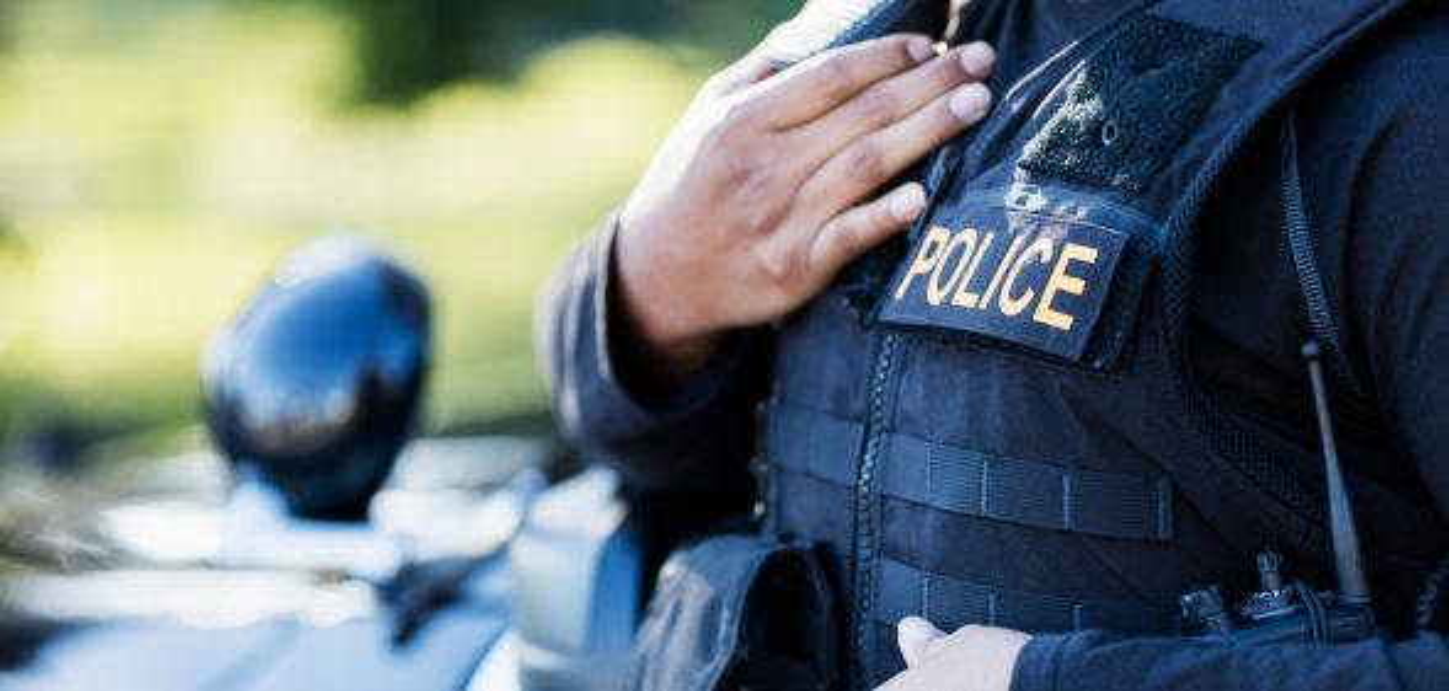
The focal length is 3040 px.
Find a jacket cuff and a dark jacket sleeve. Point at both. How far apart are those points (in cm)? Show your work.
Jacket cuff: pixel (611, 352), depth ≈ 148.1 cm
Dark jacket sleeve: pixel (623, 416), depth ≈ 148.0 cm
Gap across the image ≈ 3.2 cm
Depth gap = 148.1 - 148.0 = 0.1 cm
Total distance = √(gap across the image² + depth gap²) = √(3.2² + 0.1²) = 3.2 cm
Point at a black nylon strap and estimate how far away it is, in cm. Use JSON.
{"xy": [980, 480], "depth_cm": 127.4}
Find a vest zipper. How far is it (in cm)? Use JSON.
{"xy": [872, 448], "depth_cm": 133.4}
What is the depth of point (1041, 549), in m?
1.269
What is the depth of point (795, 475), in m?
1.405
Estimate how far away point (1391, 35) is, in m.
1.201
